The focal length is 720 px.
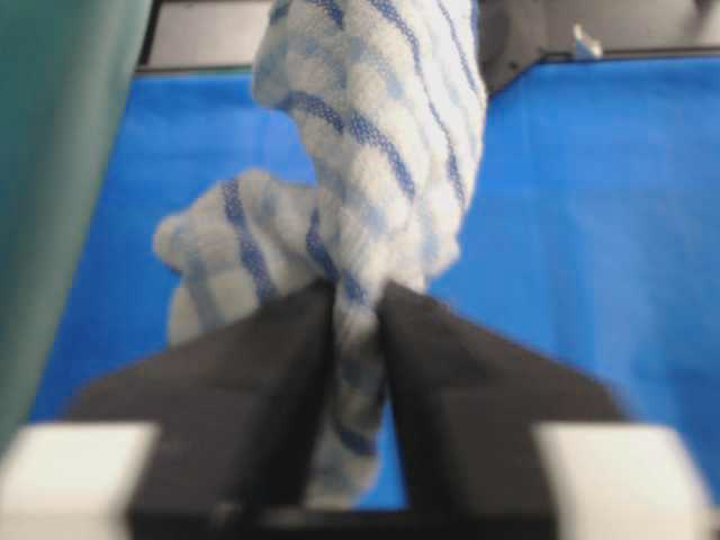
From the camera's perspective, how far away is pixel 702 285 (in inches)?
24.26

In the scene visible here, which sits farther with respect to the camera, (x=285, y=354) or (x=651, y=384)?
(x=651, y=384)

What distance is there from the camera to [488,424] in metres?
0.09

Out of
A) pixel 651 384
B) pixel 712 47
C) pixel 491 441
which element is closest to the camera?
pixel 491 441

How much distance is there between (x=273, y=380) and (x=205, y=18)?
2.904 feet

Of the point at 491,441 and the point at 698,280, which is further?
the point at 698,280

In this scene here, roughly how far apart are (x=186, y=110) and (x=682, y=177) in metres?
0.53

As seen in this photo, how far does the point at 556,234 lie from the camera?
26.00 inches

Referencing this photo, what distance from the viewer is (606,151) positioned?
71.7 cm

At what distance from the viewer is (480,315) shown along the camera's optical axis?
0.61 metres

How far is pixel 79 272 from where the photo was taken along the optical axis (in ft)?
2.24

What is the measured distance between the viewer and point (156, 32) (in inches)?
35.23

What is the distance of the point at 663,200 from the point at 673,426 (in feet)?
0.76

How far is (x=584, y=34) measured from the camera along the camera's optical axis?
2.654 feet

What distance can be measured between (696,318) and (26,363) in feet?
1.86

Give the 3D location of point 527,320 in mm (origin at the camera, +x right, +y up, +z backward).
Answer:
(153, -47, -609)

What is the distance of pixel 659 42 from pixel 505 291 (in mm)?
382

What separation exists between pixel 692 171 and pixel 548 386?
684 millimetres

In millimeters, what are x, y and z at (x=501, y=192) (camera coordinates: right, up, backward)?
(150, 70, -696)

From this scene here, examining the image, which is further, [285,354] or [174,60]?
[174,60]

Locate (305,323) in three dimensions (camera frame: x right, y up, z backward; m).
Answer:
(-0.007, -0.010, -0.125)

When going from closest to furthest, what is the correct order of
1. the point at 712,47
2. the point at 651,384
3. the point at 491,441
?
the point at 491,441
the point at 651,384
the point at 712,47

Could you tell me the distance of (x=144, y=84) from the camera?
837 mm
